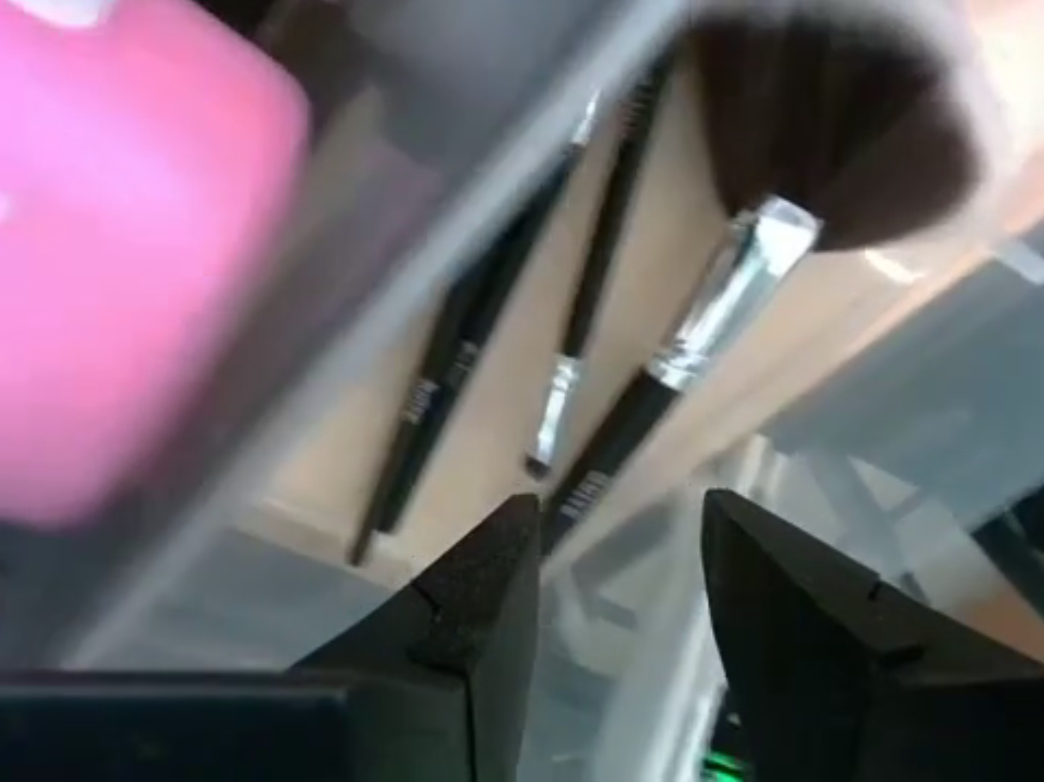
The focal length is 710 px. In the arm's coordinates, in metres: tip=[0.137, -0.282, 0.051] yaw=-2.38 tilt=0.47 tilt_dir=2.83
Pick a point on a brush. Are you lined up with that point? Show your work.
Brush: pixel (641, 114)
Going straight down, the gripper lands at: (543, 309)
Error right in the picture ≈ 0.018 m
Error up in the picture ≈ 0.039 m
Picture right, in the arm's axes = (cos(yaw), sin(yaw)) = (cos(-2.38), sin(-2.38)) = (-0.724, -0.690)
Picture up, in the arm's axes = (-sin(yaw), cos(yaw)) = (0.690, -0.724)
Move = error right × picture right + error up × picture up = 0.018 × (-0.724, -0.690) + 0.039 × (0.690, -0.724) = (0.014, -0.041) m
Target = tip + move = (0.137, -0.282) + (0.014, -0.041) = (0.151, -0.323) m
Length of the move = √(0.014² + (-0.041)²) = 0.043 m
Lined up (within 0.02 m)? 0.043 ≥ 0.02, so no
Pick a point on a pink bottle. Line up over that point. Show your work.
Pink bottle: pixel (79, 127)
Going straight down, the gripper lands at: (543, 309)
Error right in the picture ≈ -0.046 m
Error up in the picture ≈ 0.070 m
Picture right, in the arm's axes = (cos(yaw), sin(yaw)) = (cos(-2.38), sin(-2.38)) = (-0.724, -0.690)
Picture up, in the arm's axes = (-sin(yaw), cos(yaw)) = (0.690, -0.724)
Move = error right × picture right + error up × picture up = -0.046 × (-0.724, -0.690) + 0.070 × (0.690, -0.724) = (0.082, -0.019) m
Target = tip + move = (0.137, -0.282) + (0.082, -0.019) = (0.219, -0.301) m
Length of the move = √(0.082² + (-0.019)²) = 0.084 m
Already lined up (within 0.02 m)? 0.084 ≥ 0.02, so no
